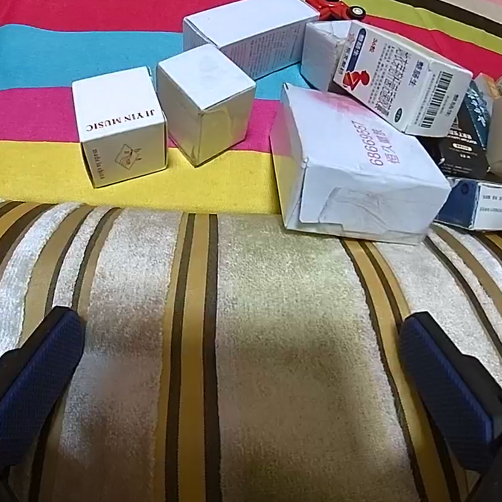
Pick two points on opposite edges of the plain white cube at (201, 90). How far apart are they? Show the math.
Actual size ≈ 5.7 cm
Endpoints: (180, 53), (233, 145)
Apparent size = √((233 − 180)² + (145 − 53)²) = 106 px
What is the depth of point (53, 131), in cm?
20.2
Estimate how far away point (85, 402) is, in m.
0.084
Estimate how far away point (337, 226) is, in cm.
15.0
